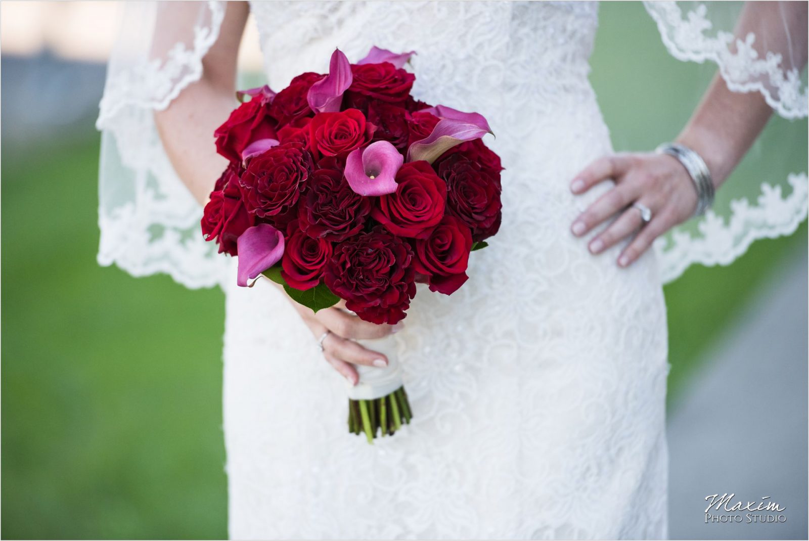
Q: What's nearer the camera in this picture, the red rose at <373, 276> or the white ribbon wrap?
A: The red rose
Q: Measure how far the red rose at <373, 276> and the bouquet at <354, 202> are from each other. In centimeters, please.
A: 6.3cm
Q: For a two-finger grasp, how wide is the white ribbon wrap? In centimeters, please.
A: 4.6cm
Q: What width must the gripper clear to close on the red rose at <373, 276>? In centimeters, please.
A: 7.8cm
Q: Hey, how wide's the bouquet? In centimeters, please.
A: 30.0cm
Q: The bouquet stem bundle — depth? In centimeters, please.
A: 95.0cm
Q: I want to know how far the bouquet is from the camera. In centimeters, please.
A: 80.0cm
